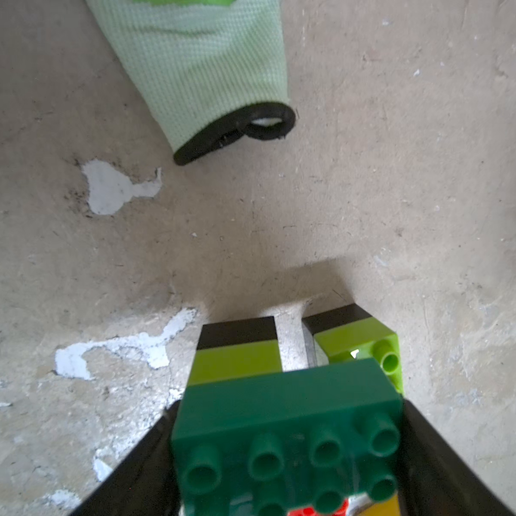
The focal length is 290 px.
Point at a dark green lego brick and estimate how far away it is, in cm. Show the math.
Pixel: (283, 441)
Edges: (175, 462), (398, 428)
Span in the image = √((398 − 175)² + (462 − 428)²) = 226 px
Physical span ≈ 5.8 cm
Distance = focal length × physical span / span in the image = 290 × 5.8 / 226 = 7.4 cm
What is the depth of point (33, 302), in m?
0.119
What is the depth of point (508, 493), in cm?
21.5
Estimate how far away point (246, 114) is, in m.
0.101
